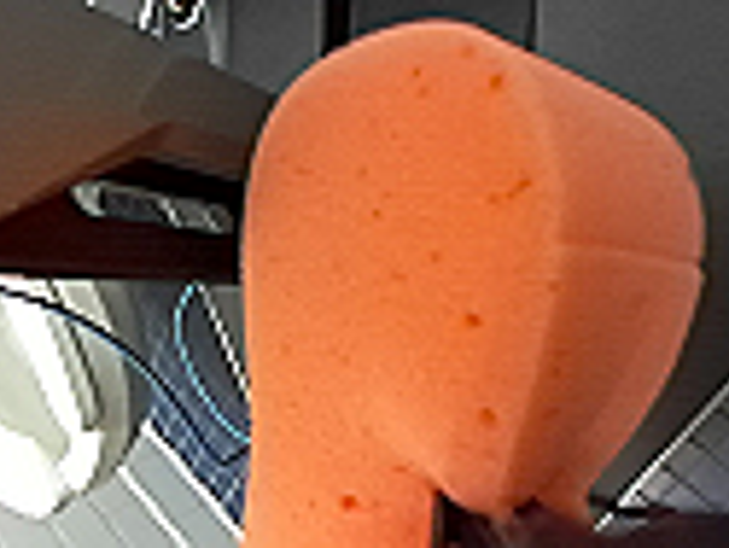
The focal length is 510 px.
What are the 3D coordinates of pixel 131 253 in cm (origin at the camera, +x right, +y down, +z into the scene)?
(-7.4, -0.6, 16.5)

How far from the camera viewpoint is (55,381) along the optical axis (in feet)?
1.855

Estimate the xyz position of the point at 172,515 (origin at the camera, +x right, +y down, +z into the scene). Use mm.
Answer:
(-460, 581, 1234)

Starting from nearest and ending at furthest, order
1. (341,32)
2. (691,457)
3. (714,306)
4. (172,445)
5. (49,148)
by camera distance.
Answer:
1. (49,148)
2. (714,306)
3. (341,32)
4. (691,457)
5. (172,445)

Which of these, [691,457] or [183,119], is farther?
[691,457]

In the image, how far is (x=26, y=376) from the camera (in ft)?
2.403

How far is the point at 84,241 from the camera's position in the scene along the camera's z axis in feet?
0.501

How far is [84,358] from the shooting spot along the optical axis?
55.4cm

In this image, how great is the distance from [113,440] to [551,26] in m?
0.598

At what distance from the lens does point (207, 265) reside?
0.617ft

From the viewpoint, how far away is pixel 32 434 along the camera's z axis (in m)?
0.686

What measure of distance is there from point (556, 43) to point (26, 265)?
1.182 feet

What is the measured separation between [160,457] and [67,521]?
24.4 centimetres

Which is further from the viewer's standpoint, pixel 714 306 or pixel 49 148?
pixel 714 306

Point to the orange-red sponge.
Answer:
(481, 276)

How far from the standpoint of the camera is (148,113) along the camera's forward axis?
0.160 metres

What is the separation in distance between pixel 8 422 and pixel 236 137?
71.7cm

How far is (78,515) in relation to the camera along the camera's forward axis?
1.156 m
